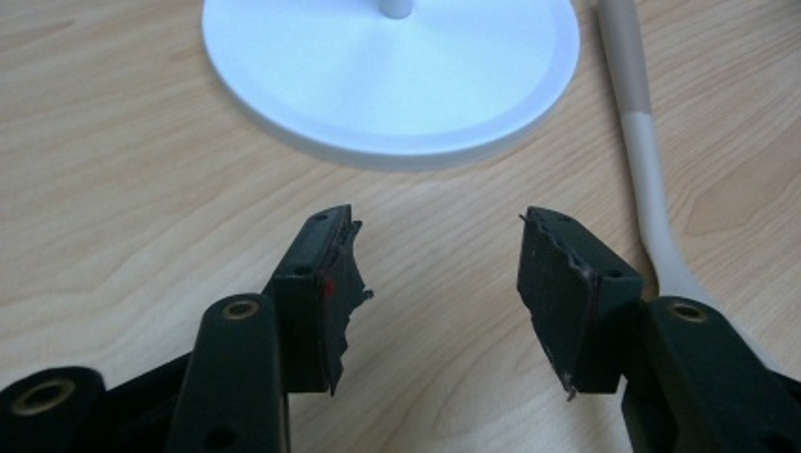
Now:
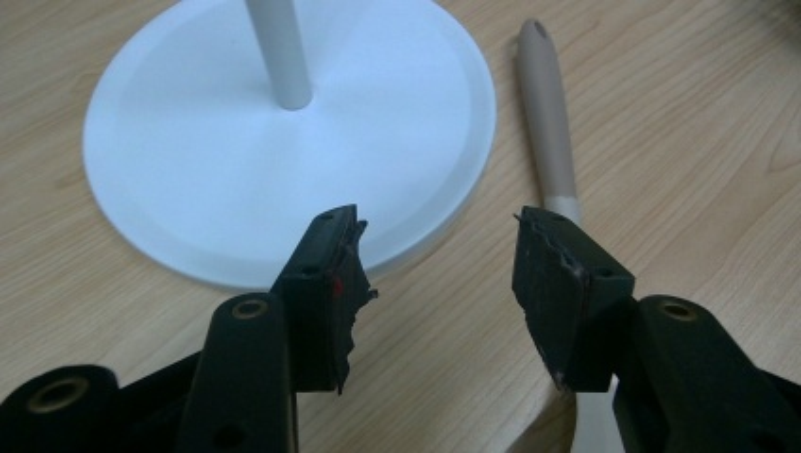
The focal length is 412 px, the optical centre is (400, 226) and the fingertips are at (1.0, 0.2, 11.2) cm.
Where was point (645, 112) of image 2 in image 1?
[711, 64]
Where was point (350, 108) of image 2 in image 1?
[445, 24]
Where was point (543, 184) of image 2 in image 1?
[622, 103]
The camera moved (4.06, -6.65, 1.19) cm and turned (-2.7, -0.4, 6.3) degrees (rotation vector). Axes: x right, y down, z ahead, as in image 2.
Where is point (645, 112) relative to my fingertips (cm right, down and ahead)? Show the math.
In image 1: (711, 64)
Lens distortion: small
With the camera's turn undone = (711, 64) rotated by (2.7, 0.4, -6.3) degrees = (701, 6)
Shift in y = 6 − 112 = -106 px
Pixels from centre = 6 − 226 = -220 px
Depth = (focal length × move down − pixels from centre × move ahead) / shift = (412 × (-6.65) − (-220) × 1.19) / (-106) = (-2739.8 − (-261.8)) / (-106) = -2478 / (-106) = 23.4 cm
Right of the camera ≈ 14.0 cm
Down from the camera ≈ -6.6 cm
Offset = (right, down, depth) − fingertips = (14.0, -6.6, 23.4) − (1.0, 0.2, 11.2) = (13.0, -6.8, 12.2) cm
If I closed now, would that point be between the fingertips? no
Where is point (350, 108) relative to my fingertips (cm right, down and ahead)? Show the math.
In image 1: (445, 24)
Lens distortion: small
With the camera's turn undone = (445, 24) rotated by (2.7, 0.4, -6.3) degrees = (425, -5)
Shift in y = -5 − 108 = -113 px
Pixels from centre = -5 − 226 = -231 px
Depth = (focal length × move down − pixels from centre × move ahead) / shift = (412 × (-6.65) − (-231) × 1.19) / (-113) = (-2739.8 − (-274.89)) / (-113) = -2464.91 / (-113) = 21.8 cm
Right of the camera = (x − centre x) × depth / focal length = (350 − 400) × 21.8 / 412 = -2.6 cm
Down from the camera = (y − centre y) × depth / focal length = (108 − 226) × 21.8 / 412 = -6.2 cm
Offset = (right, down, depth) − fingertips = (-2.6, -6.2, 21.8) − (1.0, 0.2, 11.2) = (-3.6, -6.4, 10.6) cm
If I closed now, would that point be between the fingertips? no
